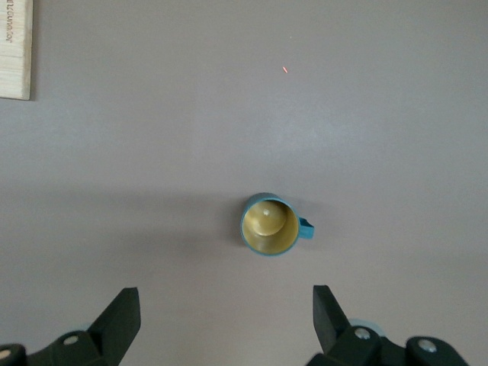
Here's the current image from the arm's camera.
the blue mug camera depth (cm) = 49.8
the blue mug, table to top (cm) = 8.1
